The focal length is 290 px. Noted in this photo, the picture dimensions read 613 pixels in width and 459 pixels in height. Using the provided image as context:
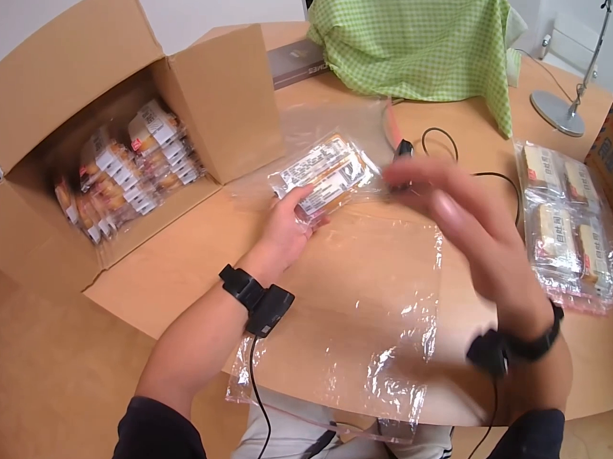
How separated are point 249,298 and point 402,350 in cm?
21.3

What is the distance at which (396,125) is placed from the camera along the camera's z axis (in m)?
0.56

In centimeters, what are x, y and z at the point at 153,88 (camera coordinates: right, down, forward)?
(-29.4, -27.1, 46.3)

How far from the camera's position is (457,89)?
0.59m

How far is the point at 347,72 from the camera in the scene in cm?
64.6

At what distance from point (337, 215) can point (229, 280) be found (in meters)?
0.20

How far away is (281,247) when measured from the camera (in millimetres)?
386

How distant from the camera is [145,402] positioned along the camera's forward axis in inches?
9.99

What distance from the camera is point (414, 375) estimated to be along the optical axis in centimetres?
33.0

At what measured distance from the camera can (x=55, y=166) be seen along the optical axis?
1.300 ft

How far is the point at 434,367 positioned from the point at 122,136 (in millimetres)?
633

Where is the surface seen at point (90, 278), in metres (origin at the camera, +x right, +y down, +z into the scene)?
(-0.393, 0.099, 0.427)

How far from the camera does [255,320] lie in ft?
1.17

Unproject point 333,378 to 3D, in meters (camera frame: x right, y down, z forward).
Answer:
(0.038, 0.195, 0.346)

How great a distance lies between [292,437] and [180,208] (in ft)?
1.68

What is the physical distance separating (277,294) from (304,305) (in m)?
0.07

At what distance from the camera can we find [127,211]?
0.49 meters
